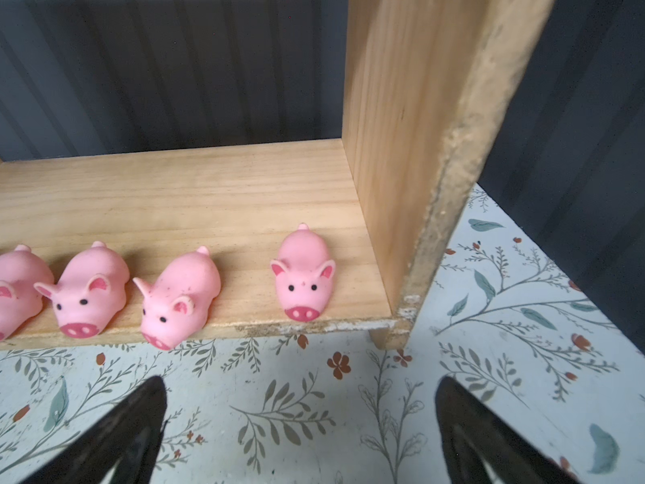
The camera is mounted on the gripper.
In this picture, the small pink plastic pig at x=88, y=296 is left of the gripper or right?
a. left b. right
a
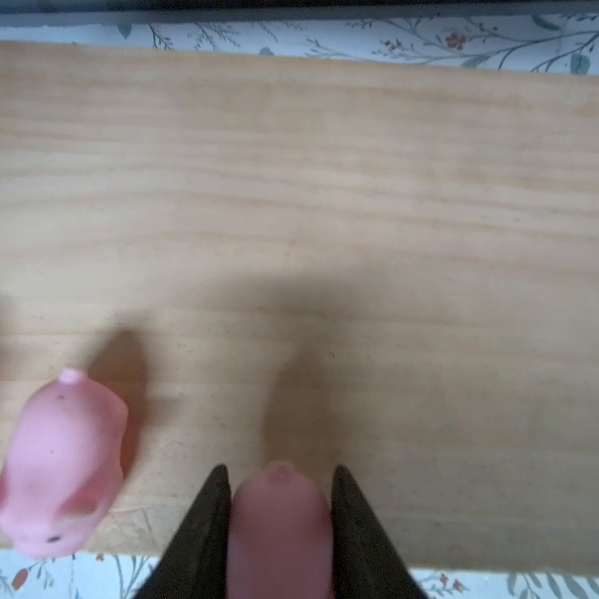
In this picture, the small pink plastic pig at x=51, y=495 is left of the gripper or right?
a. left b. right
a
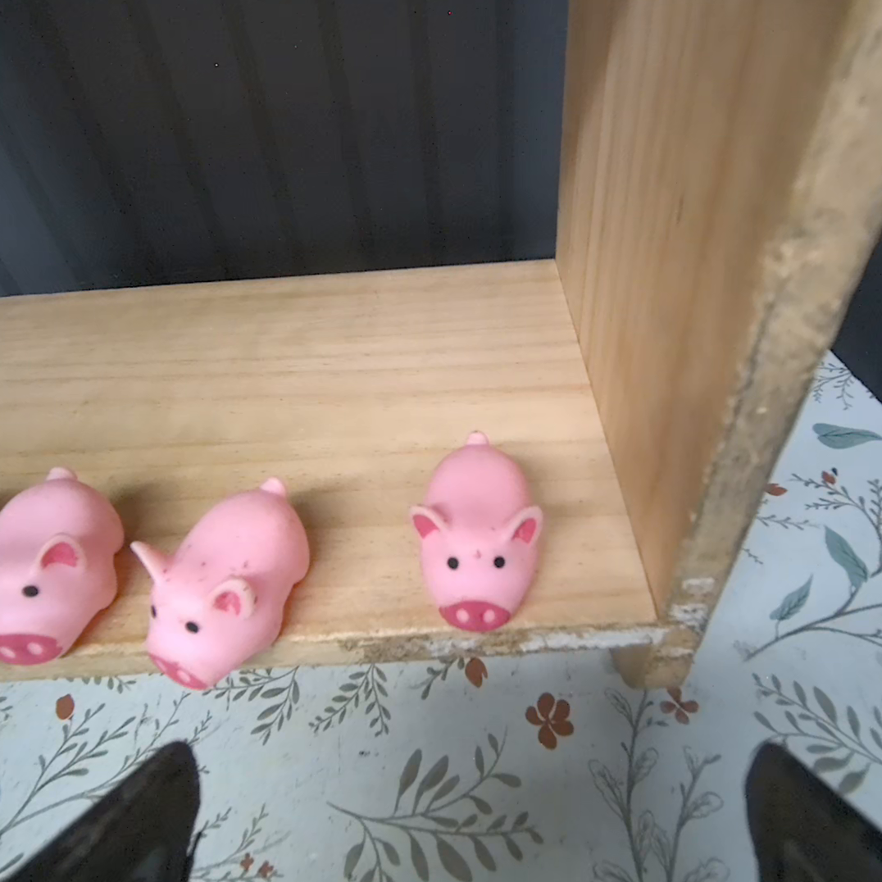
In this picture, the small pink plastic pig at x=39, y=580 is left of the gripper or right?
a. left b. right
a
